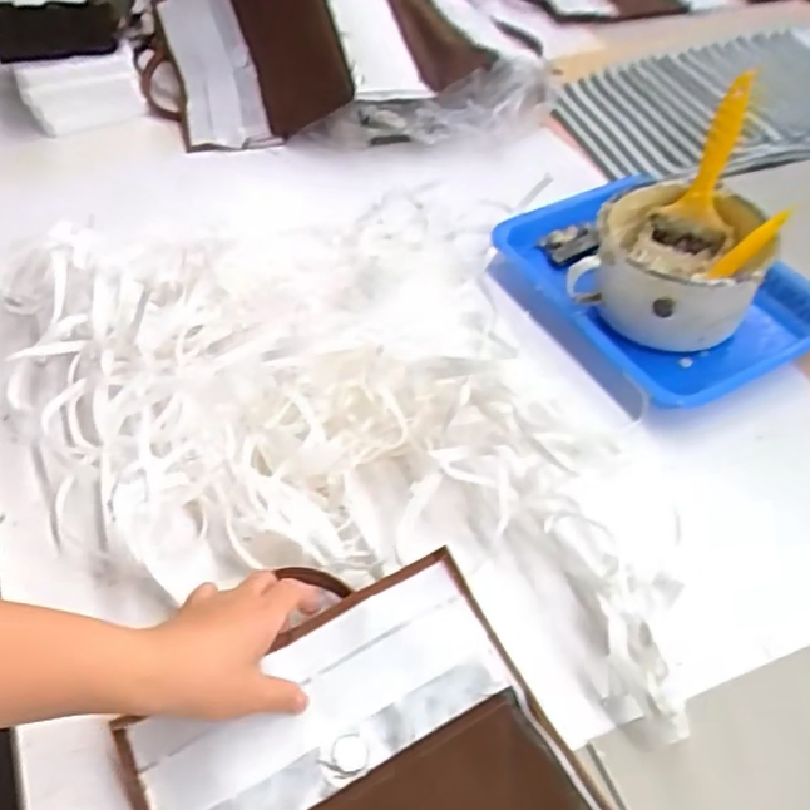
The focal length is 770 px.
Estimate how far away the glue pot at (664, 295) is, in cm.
67.2
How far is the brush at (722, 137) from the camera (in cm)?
67.0
